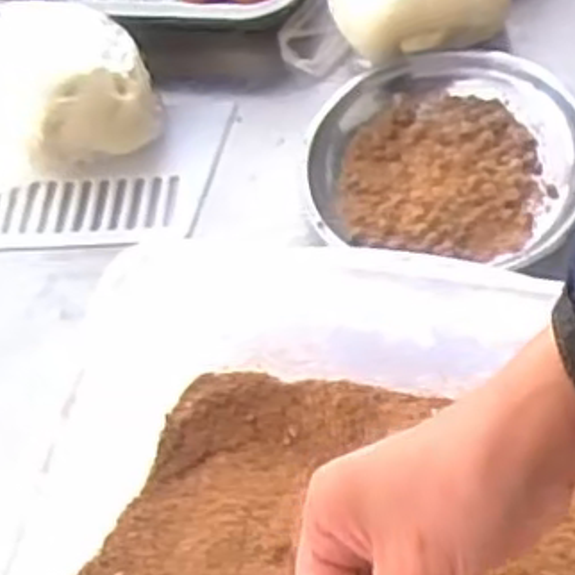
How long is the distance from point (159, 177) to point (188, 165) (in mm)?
21

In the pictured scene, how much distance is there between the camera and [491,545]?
33.9cm

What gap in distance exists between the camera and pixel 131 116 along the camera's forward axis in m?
0.706

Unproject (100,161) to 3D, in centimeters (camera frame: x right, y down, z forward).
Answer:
(-12.2, -8.3, 72.0)

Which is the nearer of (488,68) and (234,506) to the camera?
(234,506)

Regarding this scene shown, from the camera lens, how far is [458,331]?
1.605 feet

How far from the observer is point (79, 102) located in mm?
688

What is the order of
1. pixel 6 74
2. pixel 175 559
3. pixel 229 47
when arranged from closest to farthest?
pixel 175 559 < pixel 6 74 < pixel 229 47

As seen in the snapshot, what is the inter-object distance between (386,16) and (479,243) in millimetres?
171

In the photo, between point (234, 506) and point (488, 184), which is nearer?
point (234, 506)

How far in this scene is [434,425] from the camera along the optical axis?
35.2 centimetres

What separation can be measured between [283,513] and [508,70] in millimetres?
342

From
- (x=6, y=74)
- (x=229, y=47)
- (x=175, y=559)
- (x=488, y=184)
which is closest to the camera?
(x=175, y=559)

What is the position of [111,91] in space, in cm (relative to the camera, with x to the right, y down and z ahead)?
(-11.2, -12.5, 70.0)

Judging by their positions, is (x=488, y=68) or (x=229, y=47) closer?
(x=488, y=68)

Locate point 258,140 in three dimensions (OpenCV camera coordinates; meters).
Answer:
(-0.019, -0.100, 0.735)

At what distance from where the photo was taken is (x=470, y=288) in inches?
18.18

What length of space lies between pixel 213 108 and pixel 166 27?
9.4cm

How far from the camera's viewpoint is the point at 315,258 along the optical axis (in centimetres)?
48.2

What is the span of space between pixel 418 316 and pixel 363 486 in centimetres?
15.0

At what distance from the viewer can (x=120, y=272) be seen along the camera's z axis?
2.256 ft

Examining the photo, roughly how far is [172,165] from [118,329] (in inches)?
5.20

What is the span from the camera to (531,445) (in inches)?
13.16
